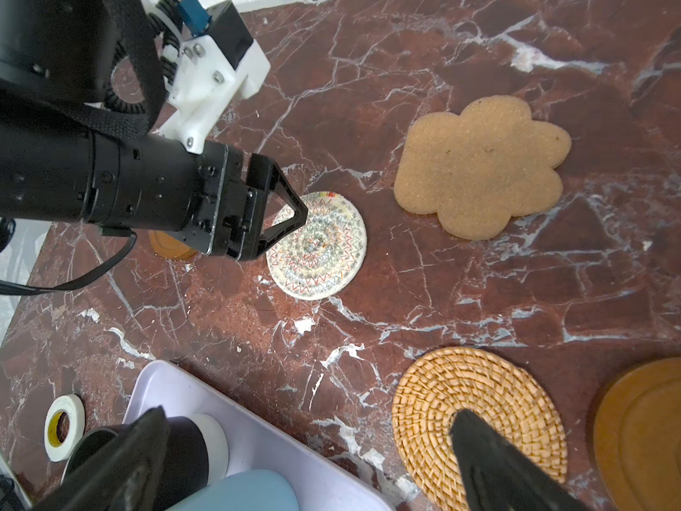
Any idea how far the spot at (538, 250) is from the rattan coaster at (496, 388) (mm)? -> approx 100 millimeters
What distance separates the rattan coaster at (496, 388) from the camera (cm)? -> The camera is 21.7 centimeters from the rattan coaster at (496, 388).
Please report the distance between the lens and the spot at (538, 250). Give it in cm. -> The depth is 23.5 centimeters.
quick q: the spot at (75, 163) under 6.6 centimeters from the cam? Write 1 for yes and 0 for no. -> 0
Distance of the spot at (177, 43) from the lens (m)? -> 0.163 meters or so.
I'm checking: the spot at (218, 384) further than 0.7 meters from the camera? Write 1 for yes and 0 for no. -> 0
